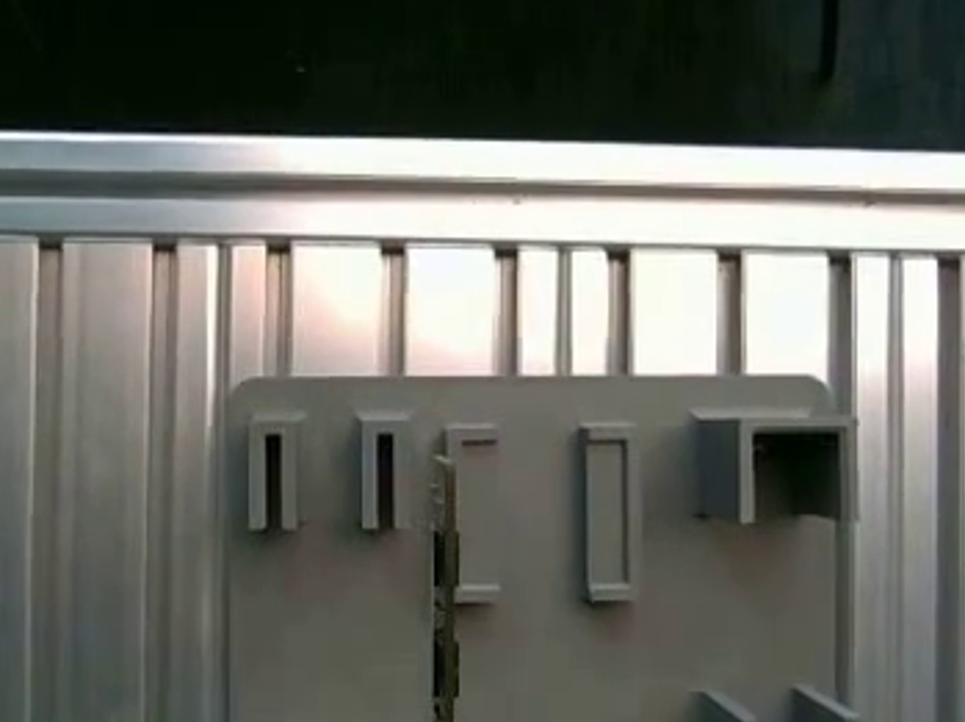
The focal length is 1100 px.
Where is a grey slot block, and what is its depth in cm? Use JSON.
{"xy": [609, 443], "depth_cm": 36.7}
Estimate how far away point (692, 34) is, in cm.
121.5
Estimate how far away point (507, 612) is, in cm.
37.3
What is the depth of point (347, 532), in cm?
37.3
